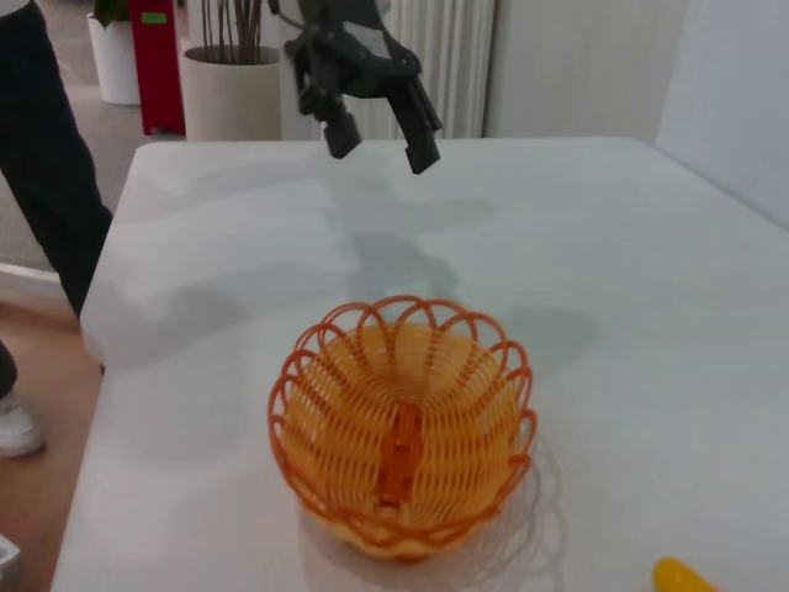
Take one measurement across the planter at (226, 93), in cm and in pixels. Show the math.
Real size ≈ 29.6 cm
Edges: (184, 93), (279, 93)
Size in pixels = 279 − 184 = 95 px
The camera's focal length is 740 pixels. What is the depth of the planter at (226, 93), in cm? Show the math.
Distance = focal length × real size / size in pixels = 740 × 29.6 / 95 = 230.6 cm
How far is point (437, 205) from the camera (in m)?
0.697
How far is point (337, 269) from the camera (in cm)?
57.2
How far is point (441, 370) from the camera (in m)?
0.435
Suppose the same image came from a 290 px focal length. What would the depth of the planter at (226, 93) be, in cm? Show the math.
Distance = focal length × real size / size in pixels = 290 × 29.6 / 95 = 90.4 cm
